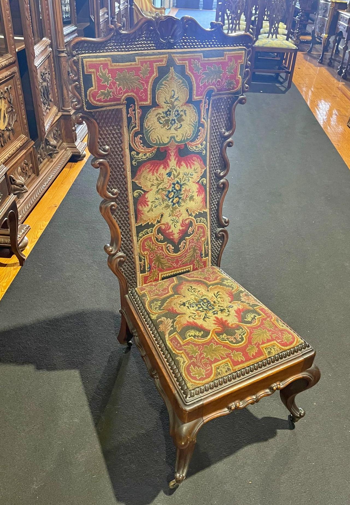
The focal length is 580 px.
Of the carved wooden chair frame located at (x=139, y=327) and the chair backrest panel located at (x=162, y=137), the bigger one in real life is the carved wooden chair frame.
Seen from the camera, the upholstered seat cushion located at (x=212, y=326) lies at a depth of 5ft.
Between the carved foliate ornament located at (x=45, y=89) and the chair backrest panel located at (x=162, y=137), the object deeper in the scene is the carved foliate ornament.
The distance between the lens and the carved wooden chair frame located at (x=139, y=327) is 6ft.
